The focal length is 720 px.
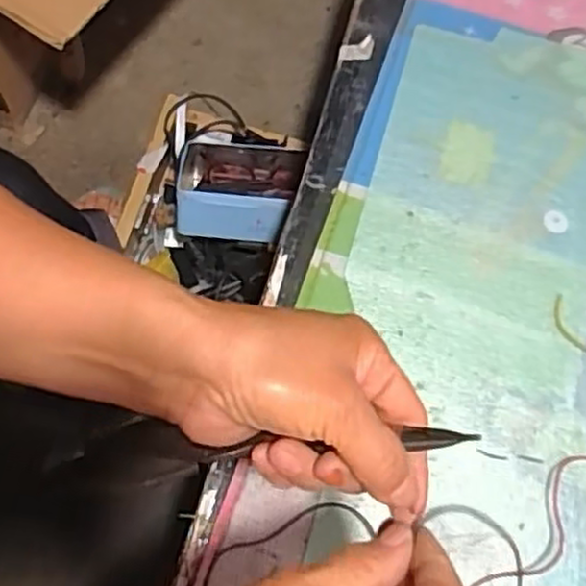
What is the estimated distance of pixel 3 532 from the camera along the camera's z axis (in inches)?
30.13

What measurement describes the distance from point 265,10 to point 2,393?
0.60m

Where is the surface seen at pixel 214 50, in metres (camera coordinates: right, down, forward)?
(-0.107, -0.332, 0.930)

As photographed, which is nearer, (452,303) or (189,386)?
(189,386)

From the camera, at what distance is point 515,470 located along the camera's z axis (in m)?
0.53

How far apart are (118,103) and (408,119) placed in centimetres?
44.7

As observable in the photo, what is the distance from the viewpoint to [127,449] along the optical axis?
0.78m

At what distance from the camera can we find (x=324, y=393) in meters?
0.30

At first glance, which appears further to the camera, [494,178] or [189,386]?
[494,178]

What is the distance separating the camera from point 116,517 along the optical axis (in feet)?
2.55

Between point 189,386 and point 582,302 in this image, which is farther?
point 582,302

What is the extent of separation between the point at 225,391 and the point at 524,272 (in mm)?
341

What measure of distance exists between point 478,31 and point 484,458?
0.36m

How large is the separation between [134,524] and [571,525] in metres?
0.44

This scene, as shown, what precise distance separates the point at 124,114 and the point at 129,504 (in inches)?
17.95

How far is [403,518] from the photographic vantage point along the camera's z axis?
32.4 centimetres

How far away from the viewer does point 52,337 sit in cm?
31.1

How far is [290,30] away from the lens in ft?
3.14

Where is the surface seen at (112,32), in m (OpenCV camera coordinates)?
(-0.248, -0.360, 0.929)

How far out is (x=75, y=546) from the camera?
0.77 metres

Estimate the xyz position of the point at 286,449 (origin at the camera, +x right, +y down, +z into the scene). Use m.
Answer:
(-0.004, 0.063, 0.322)
